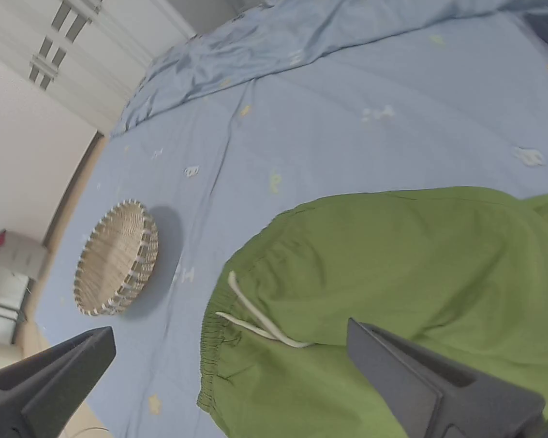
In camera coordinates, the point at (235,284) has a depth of 28 centimetres.
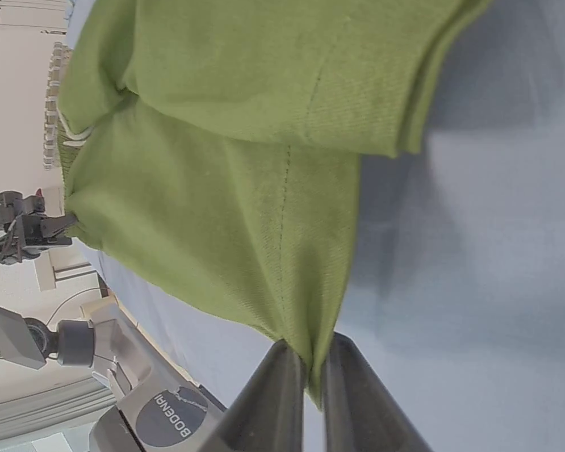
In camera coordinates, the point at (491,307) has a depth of 7 centimetres.
